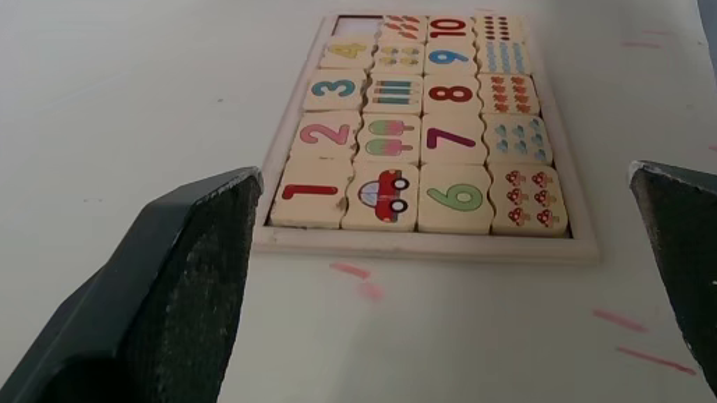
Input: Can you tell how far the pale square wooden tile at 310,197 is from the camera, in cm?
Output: 21.4 centimeters
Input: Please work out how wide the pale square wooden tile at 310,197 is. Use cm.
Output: 2.7 centimeters
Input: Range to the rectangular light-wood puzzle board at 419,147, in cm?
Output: 24.2 centimeters
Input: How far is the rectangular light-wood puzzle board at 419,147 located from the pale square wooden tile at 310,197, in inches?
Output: 2.1 inches
